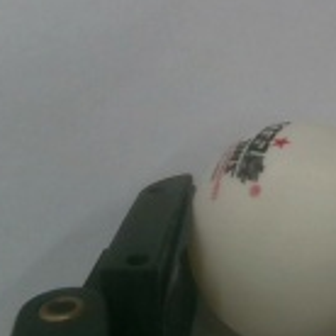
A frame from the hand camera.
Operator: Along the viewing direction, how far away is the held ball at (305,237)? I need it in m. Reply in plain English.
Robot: The held ball at (305,237) is at a depth of 0.063 m.
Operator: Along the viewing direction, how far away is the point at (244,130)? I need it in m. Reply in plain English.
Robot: The point at (244,130) is at a depth of 0.129 m.
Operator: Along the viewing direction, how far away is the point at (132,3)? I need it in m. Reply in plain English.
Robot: The point at (132,3) is at a depth of 0.151 m.
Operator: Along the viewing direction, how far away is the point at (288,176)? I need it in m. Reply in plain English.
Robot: The point at (288,176) is at a depth of 0.066 m.
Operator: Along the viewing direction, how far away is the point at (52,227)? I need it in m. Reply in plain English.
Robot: The point at (52,227) is at a depth of 0.117 m.
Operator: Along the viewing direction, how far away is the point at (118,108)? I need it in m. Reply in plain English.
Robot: The point at (118,108) is at a depth of 0.133 m.
